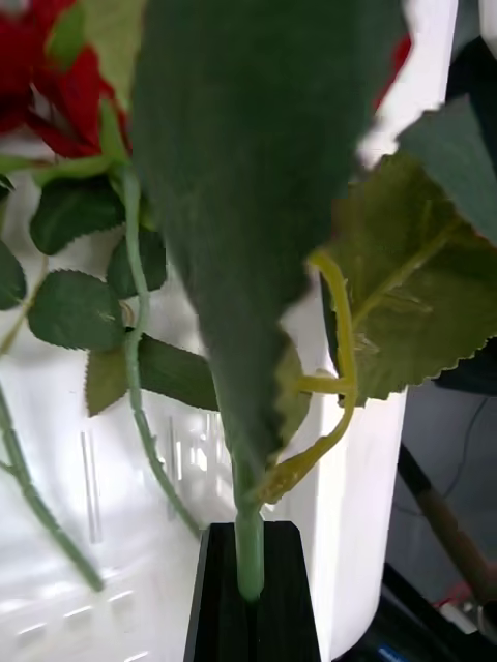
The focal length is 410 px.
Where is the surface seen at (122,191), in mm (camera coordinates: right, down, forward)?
(-50, -58, 168)

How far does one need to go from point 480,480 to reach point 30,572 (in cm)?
206.2

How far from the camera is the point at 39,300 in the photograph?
0.166m

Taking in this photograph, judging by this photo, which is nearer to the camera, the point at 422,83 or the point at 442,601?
the point at 422,83

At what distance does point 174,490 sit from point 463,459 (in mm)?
1827

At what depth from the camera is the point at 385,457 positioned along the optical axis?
0.352 meters

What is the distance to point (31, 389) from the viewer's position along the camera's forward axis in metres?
0.205

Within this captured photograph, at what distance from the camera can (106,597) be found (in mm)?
250

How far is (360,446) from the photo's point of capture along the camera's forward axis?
1.097 feet

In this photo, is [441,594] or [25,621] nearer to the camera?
[25,621]

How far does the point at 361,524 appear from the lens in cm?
36.0

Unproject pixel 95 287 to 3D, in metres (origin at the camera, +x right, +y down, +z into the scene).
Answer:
(-0.061, -0.019, 0.169)

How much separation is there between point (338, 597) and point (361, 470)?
0.432 ft

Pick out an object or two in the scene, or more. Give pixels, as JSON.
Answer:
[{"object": "rose stem", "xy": [250, 548]}]

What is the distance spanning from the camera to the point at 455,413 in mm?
1609

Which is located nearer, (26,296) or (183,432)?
(26,296)

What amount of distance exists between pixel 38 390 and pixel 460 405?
5.665 ft

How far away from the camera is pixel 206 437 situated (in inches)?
9.62
